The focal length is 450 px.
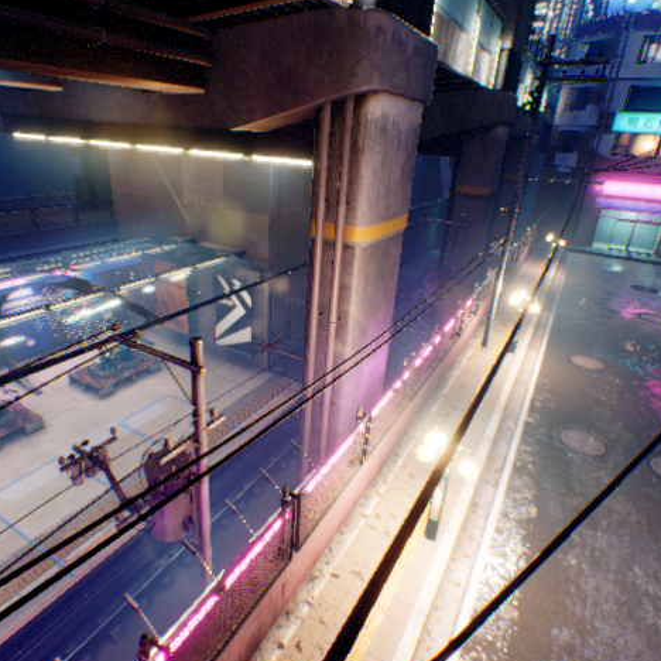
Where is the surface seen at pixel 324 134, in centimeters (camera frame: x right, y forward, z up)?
(-16, 971, 425)

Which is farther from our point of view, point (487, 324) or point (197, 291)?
point (197, 291)

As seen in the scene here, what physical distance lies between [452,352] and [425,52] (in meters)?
8.73

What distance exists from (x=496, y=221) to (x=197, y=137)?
2766 cm

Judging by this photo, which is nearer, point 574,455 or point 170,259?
point 574,455

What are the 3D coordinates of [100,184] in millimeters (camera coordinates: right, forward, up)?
(-19086, 36471, 12154)

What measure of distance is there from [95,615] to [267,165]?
763 inches

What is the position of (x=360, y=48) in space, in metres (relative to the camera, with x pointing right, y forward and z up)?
(0.57, 8.56, 5.41)

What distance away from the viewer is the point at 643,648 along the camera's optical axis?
7.49m

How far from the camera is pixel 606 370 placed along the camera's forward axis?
16.7 m

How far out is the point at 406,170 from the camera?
11.6m

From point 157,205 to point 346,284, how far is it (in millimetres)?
19922

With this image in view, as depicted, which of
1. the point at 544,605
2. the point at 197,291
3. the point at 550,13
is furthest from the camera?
the point at 550,13

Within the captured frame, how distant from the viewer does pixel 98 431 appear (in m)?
20.3

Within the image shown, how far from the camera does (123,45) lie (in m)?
8.09

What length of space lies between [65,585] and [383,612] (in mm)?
11340

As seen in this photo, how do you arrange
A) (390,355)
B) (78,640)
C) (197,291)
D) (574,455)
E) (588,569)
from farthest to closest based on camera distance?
(390,355), (197,291), (78,640), (574,455), (588,569)

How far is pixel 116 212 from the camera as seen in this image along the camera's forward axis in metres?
28.5

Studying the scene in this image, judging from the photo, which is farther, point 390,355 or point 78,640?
point 390,355

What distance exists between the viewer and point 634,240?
1485 inches

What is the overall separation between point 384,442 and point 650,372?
12.3 meters

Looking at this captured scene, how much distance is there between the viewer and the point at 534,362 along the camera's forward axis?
1687 cm

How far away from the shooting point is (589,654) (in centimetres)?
732
